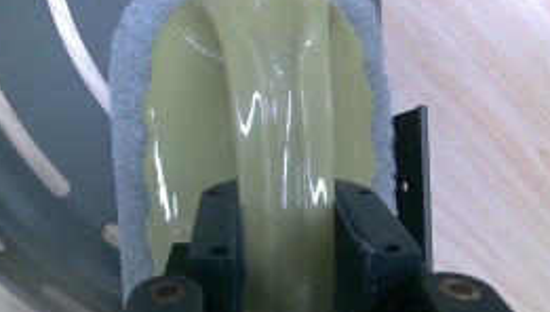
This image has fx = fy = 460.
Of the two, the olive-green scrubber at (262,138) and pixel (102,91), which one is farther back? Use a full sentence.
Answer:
Between the olive-green scrubber at (262,138) and pixel (102,91), the object deeper in the scene is pixel (102,91).
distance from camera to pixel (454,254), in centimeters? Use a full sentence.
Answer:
Relative to the camera, pixel (454,254) sits at a depth of 23.0 cm.
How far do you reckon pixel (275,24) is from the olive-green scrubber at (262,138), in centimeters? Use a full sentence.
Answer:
The estimated distance from the olive-green scrubber at (262,138) to pixel (275,24) is 2.3 cm.
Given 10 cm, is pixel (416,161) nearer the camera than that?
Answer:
no
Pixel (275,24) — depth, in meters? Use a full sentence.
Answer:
Looking through the camera, pixel (275,24) is about 0.093 m away.
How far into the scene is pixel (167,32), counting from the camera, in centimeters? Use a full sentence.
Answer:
The estimated depth of pixel (167,32) from the camera is 10.2 cm.
